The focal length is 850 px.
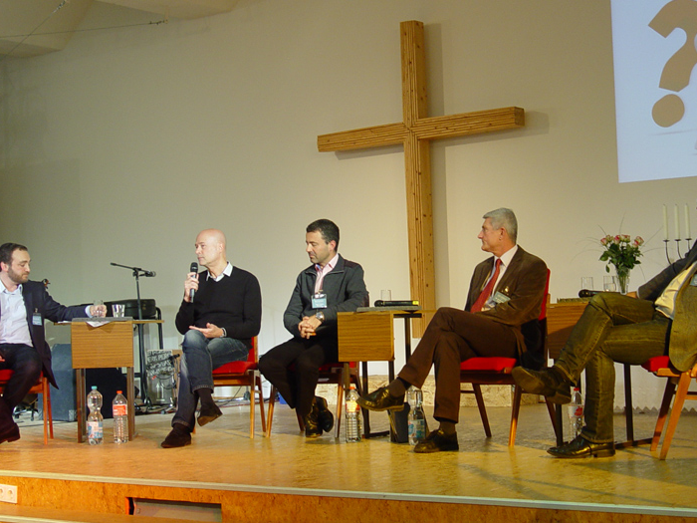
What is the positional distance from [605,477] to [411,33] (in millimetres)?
4100

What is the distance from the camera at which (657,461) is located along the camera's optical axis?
332 cm

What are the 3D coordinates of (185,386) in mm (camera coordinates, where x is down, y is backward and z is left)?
(644, -4451, 841)

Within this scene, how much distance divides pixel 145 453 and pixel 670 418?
7.99 feet

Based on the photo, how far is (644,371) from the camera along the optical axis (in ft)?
17.7

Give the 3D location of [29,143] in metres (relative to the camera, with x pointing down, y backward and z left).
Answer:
(-1.23, -9.07, 3.34)

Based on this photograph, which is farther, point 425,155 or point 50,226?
point 50,226

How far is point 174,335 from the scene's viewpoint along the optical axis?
7923mm

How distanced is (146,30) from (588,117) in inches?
173

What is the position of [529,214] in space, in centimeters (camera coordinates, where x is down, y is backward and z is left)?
(-33, -598, -127)

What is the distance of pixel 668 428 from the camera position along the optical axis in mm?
3369

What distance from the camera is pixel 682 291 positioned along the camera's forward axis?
340cm

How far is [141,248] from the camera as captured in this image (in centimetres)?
811

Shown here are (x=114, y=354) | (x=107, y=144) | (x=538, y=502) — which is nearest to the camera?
(x=538, y=502)

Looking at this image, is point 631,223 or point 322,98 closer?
point 631,223

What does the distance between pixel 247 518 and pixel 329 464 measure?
20.2 inches

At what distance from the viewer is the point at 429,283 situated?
6.22m

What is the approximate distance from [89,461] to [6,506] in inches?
16.0

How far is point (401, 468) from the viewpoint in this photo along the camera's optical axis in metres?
3.36

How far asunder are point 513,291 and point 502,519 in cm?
142

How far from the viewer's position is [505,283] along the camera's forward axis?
3965 mm

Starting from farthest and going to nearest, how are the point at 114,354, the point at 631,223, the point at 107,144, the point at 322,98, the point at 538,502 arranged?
the point at 107,144, the point at 322,98, the point at 631,223, the point at 114,354, the point at 538,502

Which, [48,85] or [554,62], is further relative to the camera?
[48,85]
